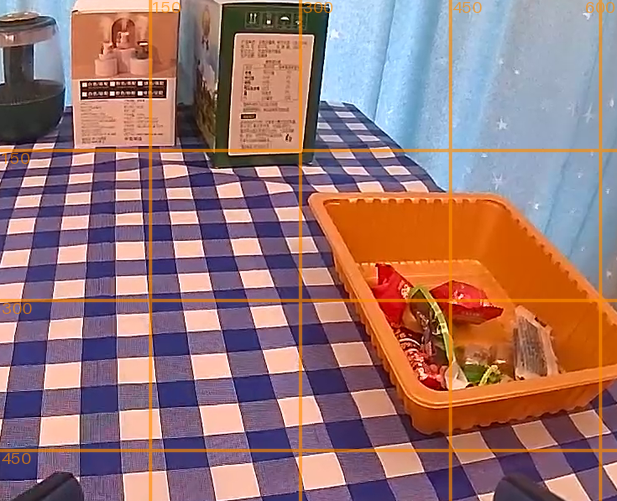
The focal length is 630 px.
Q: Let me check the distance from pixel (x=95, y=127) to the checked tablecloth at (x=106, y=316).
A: Approximately 36.3 centimetres
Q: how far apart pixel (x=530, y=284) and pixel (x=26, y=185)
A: Approximately 55.4 centimetres
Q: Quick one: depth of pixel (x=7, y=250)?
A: Approximately 55.7 centimetres
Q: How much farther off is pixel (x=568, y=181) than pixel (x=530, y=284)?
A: Approximately 58.5 centimetres
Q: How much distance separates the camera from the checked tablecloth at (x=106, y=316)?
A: Approximately 49.5 centimetres
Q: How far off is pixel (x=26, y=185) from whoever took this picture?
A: Approximately 67.2 centimetres
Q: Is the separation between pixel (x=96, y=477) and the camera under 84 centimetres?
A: Yes
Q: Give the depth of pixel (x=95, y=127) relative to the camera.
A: Approximately 76.8 centimetres
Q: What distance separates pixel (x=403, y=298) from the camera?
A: Approximately 52.8 centimetres
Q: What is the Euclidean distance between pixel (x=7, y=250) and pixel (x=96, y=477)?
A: Approximately 29.2 centimetres
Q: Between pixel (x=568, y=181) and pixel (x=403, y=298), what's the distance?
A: Approximately 77.3 centimetres
